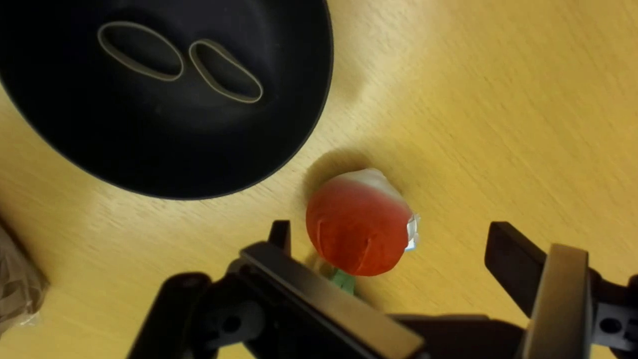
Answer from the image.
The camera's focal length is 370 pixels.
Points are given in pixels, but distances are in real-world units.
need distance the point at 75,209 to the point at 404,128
Approx. 26.7 cm.
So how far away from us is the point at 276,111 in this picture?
Approx. 25.2 cm.
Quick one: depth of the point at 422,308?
Approx. 37.4 cm.
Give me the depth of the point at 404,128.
Approx. 29.0 cm.
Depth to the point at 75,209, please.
Approx. 29.1 cm.
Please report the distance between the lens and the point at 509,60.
Approx. 27.6 cm.
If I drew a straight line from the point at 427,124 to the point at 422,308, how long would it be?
Approx. 19.5 cm.
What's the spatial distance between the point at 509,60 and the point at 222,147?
Approx. 22.1 cm.
